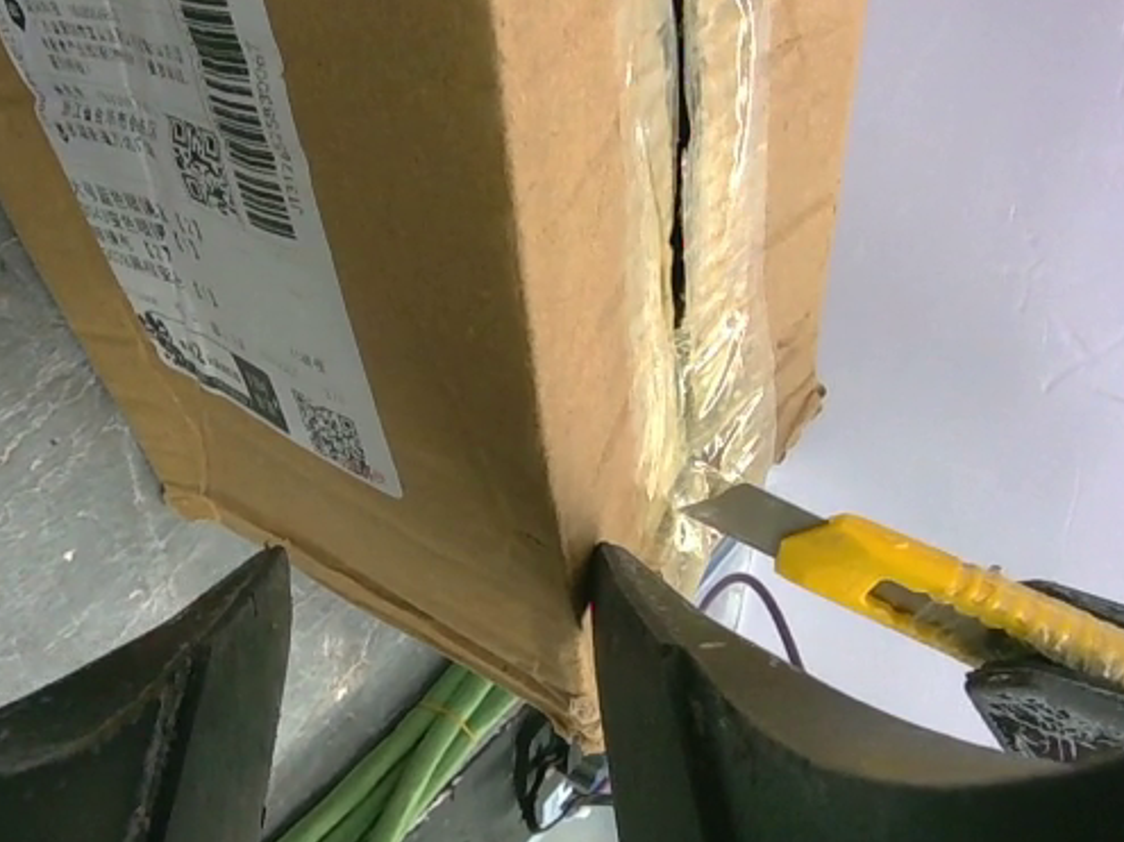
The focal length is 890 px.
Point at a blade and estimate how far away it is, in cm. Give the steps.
Pixel: (745, 514)
Edges: (742, 540), (766, 491)
Size in the image = √((766 − 742)² + (540 − 491)²) = 55 px
Real size ≈ 1.1 cm
Depth = focal length × real size / size in the image = 890 × 1.1 / 55 = 17.8 cm
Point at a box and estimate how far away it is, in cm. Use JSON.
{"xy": [328, 164], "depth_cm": 11.0}
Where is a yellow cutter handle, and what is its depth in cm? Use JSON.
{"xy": [841, 559], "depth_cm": 16.7}
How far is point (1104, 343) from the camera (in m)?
0.595
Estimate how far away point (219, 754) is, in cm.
9.5
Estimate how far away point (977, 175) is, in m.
0.599
